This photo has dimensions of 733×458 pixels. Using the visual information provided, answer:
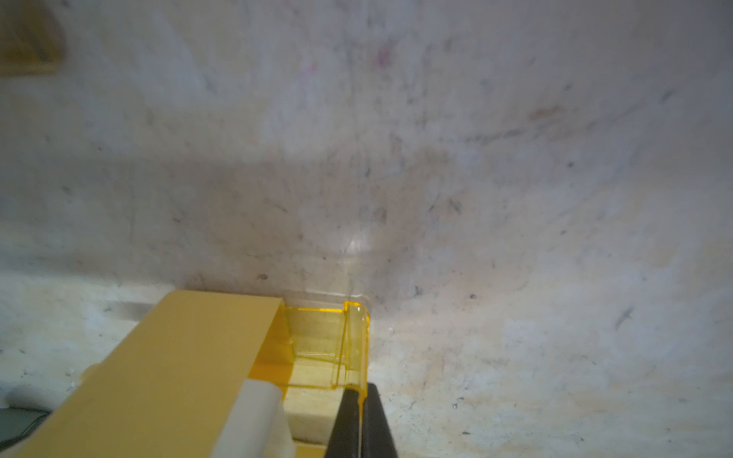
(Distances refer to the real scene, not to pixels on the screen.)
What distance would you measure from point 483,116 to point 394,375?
0.112 m

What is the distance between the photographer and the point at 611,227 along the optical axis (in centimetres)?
7.5

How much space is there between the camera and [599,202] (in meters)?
0.071

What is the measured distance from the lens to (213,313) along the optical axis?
0.094m

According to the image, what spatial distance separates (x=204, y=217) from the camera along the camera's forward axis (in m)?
0.089

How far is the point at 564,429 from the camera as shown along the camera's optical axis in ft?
0.445

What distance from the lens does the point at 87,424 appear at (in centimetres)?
6.6

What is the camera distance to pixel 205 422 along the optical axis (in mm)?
67

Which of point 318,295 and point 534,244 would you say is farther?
point 318,295

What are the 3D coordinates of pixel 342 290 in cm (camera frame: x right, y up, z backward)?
(-0.8, -1.9, -10.0)

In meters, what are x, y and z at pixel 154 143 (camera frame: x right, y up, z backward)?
(-0.062, 0.026, -0.076)

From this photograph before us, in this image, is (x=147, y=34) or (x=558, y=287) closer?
(x=147, y=34)

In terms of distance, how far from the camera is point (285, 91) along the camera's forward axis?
0.212 feet

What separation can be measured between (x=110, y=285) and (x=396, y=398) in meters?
0.146

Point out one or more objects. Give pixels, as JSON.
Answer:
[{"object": "clear yellow tray", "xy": [325, 336]}]

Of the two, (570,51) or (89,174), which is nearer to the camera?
(570,51)

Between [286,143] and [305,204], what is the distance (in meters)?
0.018

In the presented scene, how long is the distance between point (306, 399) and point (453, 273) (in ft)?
0.379
